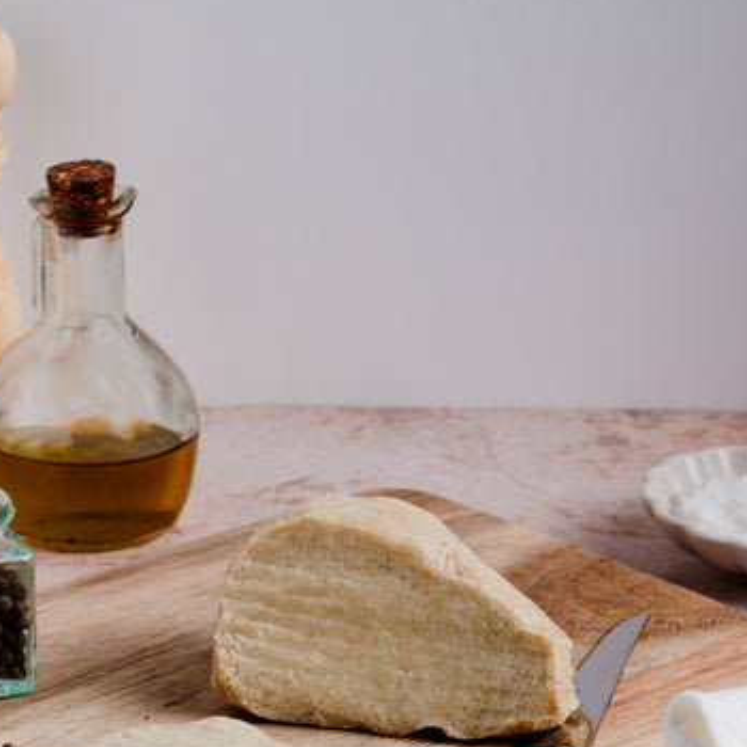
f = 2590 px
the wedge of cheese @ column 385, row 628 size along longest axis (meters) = 0.123
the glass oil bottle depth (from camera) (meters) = 1.058
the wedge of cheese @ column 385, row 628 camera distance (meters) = 0.909
